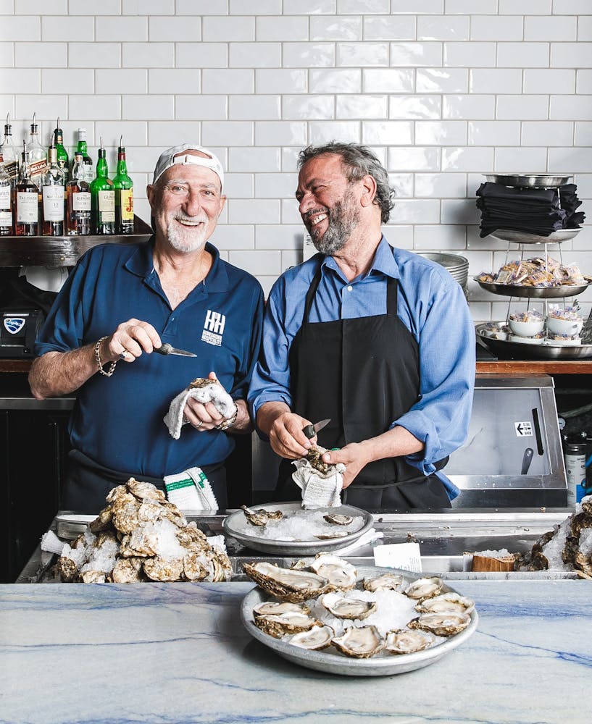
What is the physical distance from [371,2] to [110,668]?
3.94 m

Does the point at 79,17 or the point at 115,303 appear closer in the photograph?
the point at 115,303

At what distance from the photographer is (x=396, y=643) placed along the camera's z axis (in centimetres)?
122

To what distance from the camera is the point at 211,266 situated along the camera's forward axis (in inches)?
113

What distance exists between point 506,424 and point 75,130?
2.64 meters

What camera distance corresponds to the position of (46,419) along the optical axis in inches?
153

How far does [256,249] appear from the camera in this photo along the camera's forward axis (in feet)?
15.1

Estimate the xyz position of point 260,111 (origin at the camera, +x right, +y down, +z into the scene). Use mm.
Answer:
(-183, -1294, 4500)

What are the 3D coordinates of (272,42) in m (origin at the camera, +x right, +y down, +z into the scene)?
(-0.12, -1.63, 4.45)

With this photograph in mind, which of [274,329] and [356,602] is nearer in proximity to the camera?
[356,602]

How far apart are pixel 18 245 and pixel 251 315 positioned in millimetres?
1804

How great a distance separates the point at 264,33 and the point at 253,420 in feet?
8.39

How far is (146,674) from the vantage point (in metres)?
1.24

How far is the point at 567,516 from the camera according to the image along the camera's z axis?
2.08 meters

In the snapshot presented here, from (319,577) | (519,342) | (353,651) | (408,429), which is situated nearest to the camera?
(353,651)

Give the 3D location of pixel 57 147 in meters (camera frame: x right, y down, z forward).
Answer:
(-1.21, -1.09, 4.44)

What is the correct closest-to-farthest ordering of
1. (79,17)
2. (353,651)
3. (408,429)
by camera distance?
(353,651) → (408,429) → (79,17)

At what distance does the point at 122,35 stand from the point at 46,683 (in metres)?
3.92

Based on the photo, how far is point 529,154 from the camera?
4566 mm

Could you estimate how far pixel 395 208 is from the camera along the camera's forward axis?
14.9 ft

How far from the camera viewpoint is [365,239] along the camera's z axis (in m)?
2.77

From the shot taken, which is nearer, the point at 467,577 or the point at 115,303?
the point at 467,577

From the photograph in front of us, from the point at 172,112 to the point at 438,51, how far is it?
1.40 metres
